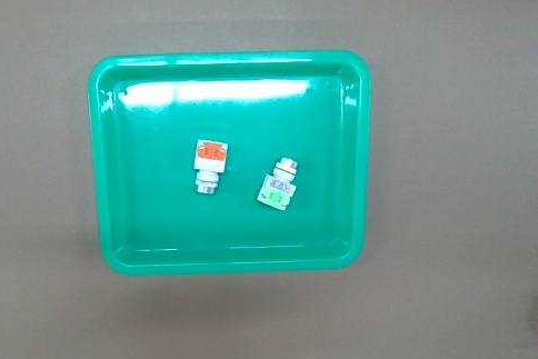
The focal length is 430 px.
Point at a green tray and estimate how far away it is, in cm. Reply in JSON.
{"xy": [163, 221], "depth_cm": 56.3}
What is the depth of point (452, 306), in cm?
59.4
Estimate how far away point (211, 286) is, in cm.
58.2
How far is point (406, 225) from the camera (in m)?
0.569
